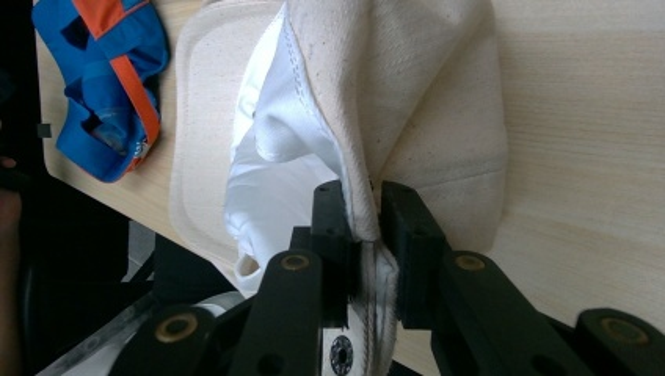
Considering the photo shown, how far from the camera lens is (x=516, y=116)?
0.524ft

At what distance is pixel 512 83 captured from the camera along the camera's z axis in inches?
6.26

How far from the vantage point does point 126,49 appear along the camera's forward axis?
283mm

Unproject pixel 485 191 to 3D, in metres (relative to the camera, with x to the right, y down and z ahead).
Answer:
(0.061, 0.002, 0.135)

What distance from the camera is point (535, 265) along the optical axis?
0.163 metres

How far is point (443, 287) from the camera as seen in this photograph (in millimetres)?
71

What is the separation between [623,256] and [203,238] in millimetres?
291

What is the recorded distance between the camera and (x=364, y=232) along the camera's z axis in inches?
3.29

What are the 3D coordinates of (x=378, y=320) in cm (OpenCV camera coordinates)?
(1.1, 3.2, 8.1)

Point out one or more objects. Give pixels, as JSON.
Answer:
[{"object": "cream cotton cap", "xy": [406, 101]}]

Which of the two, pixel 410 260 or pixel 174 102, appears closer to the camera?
pixel 410 260

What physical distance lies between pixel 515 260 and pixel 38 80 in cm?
65.9

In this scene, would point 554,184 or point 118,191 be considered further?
point 118,191

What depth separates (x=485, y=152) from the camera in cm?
12.5

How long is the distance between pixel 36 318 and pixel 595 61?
620 mm

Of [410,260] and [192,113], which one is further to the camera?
[192,113]

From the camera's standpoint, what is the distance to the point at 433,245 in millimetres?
74

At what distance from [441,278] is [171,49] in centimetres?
31.6
